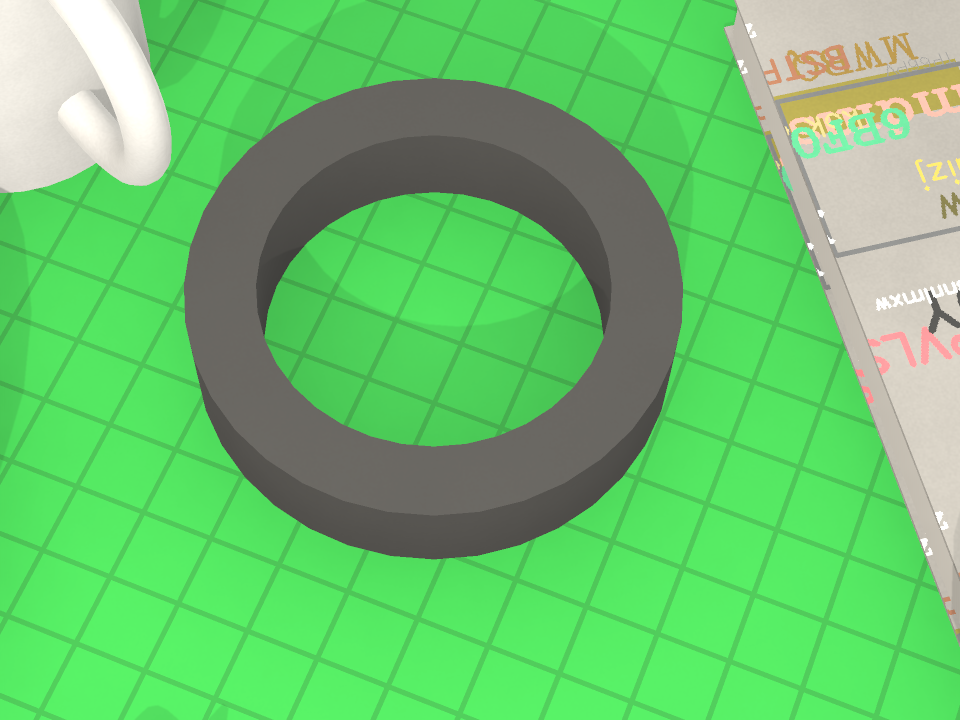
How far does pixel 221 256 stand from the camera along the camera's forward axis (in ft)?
1.453

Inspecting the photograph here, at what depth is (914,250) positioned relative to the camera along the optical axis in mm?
456

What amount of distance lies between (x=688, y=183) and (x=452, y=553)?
0.109 meters

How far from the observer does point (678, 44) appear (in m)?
0.500

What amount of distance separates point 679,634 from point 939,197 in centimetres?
11.7

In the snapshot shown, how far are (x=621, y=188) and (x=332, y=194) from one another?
65mm

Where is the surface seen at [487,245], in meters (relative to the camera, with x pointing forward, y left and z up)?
(0.473, -0.002, 0.026)

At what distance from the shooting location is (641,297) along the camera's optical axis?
0.440m

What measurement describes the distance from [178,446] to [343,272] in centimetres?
5.6

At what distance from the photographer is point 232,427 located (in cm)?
42.5

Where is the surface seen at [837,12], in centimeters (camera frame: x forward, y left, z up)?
(48.6, -8.4, 8.2)

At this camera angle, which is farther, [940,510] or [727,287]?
[727,287]

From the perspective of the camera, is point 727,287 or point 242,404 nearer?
point 242,404

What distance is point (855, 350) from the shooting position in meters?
0.461

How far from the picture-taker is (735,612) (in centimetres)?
43.4

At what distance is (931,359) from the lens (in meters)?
0.444

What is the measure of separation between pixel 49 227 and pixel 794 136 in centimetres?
17.2

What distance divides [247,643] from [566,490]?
74 millimetres

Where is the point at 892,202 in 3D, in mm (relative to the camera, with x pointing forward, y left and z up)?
(462, -92, 35)

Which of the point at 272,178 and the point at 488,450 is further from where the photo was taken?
the point at 272,178

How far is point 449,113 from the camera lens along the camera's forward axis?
46.1 centimetres
